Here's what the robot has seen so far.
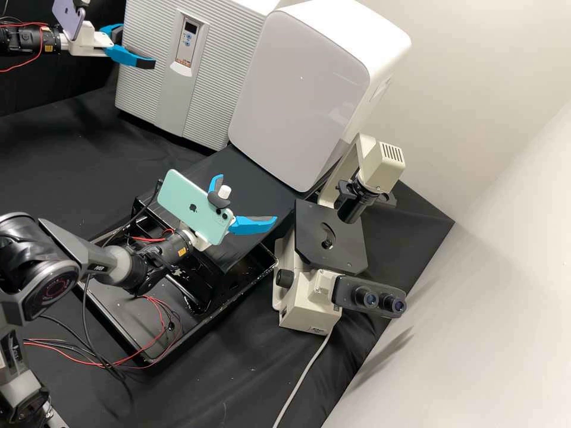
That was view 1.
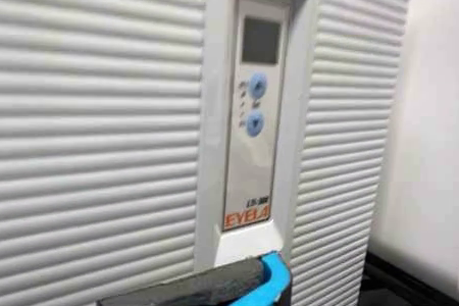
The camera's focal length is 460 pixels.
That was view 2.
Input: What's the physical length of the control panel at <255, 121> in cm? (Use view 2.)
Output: around 11.3cm
